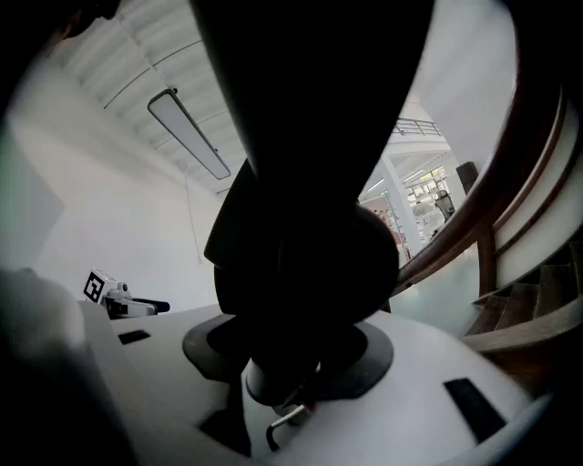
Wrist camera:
Q1. I'd like to know which is nearer the camera: the spot at pixel (173,156) or the spot at pixel (199,138).
A: the spot at pixel (199,138)
B: the spot at pixel (173,156)
A1. A: the spot at pixel (199,138)

Q2. Depth of the spot at pixel (390,167) from the viewer?
A: 98 in
B: 45 in
C: 145 in
D: 66 in
A2. A: 98 in

Q3. Please report the distance between the lens and the spot at pixel (161,232).
A: 88 in
B: 18 in
C: 40 in
D: 8 in
A3. C: 40 in

Q4. Could you work out the distance between the spot at pixel (199,138) and the spot at pixel (390,167)?
A: 231 in
B: 134 in
A4. B: 134 in

Q5. Order the spot at pixel (189,126) and the spot at pixel (172,144) by distance to the camera: which is closest?
A: the spot at pixel (189,126)
B: the spot at pixel (172,144)
A5. A: the spot at pixel (189,126)

Q6. How far is the spot at pixel (171,196) from me, looking through this camera?
A: 50 in
B: 213 in
C: 103 in
D: 438 in
A6. A: 50 in

